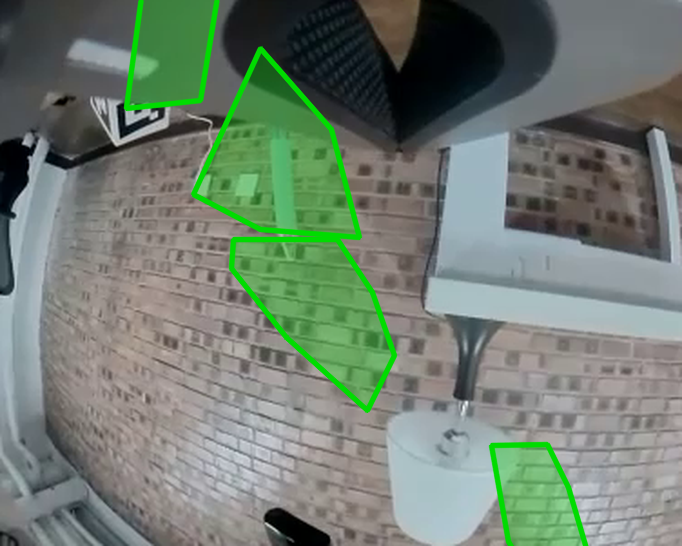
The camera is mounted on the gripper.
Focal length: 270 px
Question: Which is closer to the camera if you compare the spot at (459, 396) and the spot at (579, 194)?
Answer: The spot at (459, 396)

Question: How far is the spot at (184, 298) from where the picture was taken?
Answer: 1106 millimetres

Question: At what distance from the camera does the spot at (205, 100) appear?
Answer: 66 millimetres

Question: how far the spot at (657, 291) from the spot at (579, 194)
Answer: 745 millimetres

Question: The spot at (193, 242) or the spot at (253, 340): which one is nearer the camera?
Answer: The spot at (253, 340)

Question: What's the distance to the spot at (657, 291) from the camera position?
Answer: 140 millimetres

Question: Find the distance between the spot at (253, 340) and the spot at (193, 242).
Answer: 503 millimetres

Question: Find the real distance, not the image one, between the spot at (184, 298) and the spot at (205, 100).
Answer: 1218 millimetres

